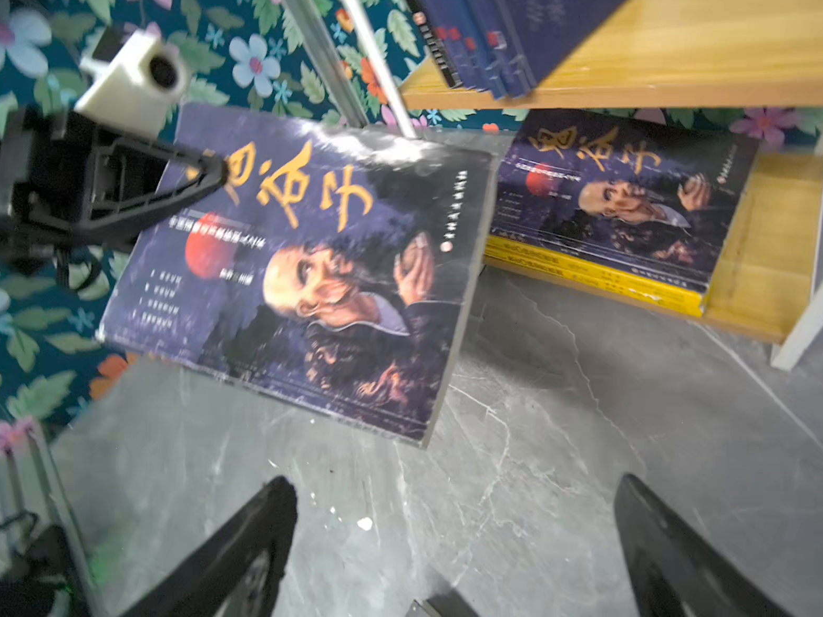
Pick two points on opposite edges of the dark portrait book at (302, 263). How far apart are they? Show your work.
True span ≈ 14.9 cm
Edge pixels: (261, 392), (347, 129)
Span in the image = sqrt((347 - 261)^2 + (392 - 129)^2) = 277 px
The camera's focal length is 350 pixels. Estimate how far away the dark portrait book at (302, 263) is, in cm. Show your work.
Depth = focal length * true span / span in the image = 350 * 14.9 / 277 = 18.8 cm
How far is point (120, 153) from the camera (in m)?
0.22
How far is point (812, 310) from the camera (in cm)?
21.8
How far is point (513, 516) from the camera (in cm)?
27.4
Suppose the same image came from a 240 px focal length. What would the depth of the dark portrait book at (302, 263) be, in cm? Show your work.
Depth = focal length * true span / span in the image = 240 * 14.9 / 277 = 12.9 cm
